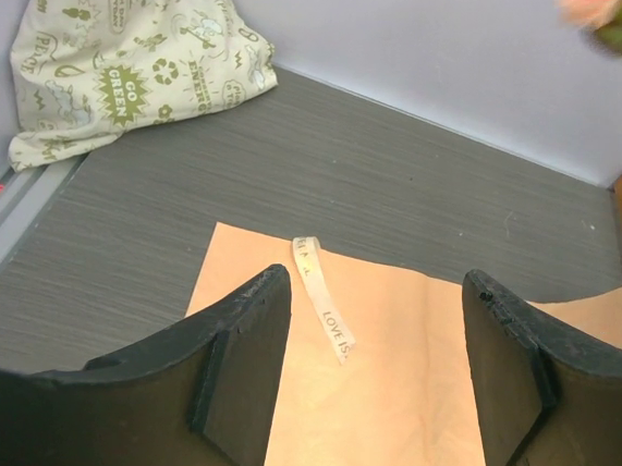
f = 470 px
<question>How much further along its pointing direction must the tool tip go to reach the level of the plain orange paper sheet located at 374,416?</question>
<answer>7.1 centimeters</answer>
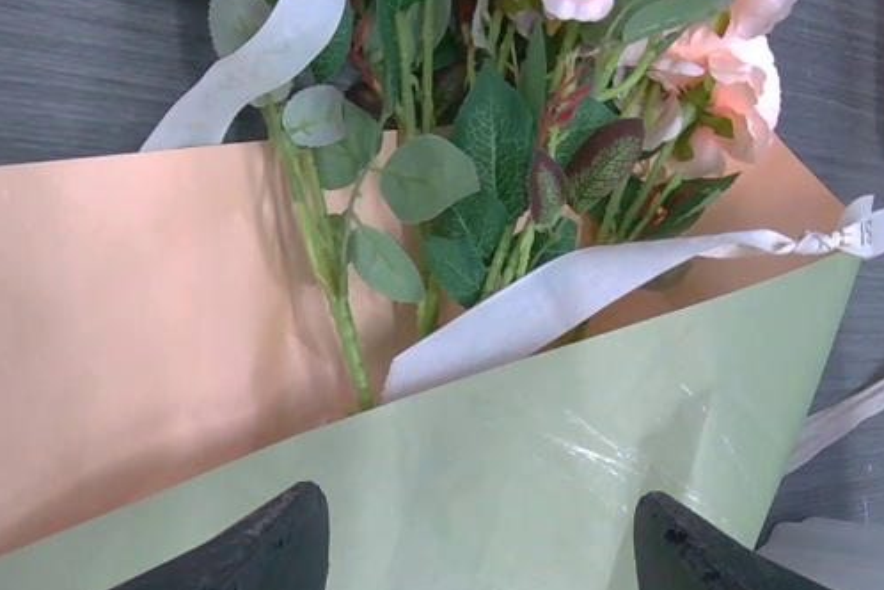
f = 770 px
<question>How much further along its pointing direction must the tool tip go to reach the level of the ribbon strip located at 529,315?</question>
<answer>11.9 centimeters</answer>
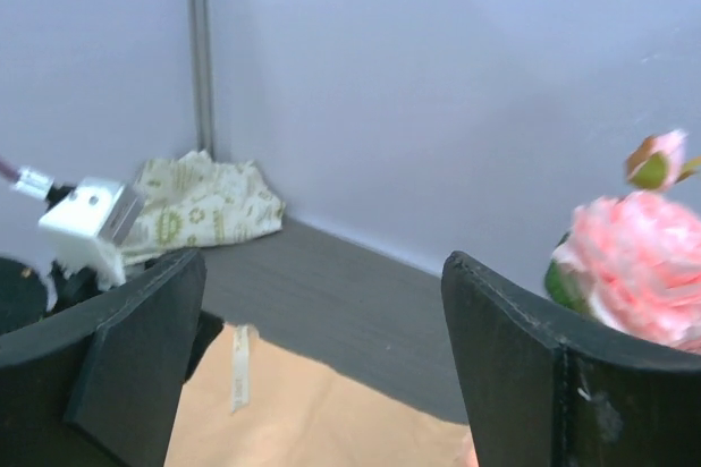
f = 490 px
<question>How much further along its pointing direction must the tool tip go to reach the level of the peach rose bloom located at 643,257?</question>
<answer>3.9 centimeters</answer>
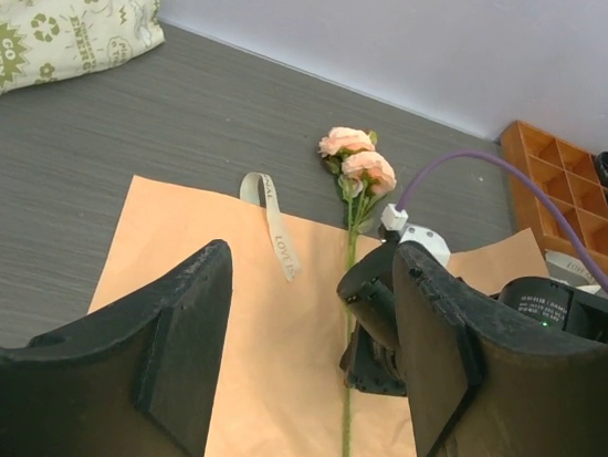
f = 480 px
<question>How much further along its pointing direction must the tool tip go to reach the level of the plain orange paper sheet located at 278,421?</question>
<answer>4.7 centimeters</answer>
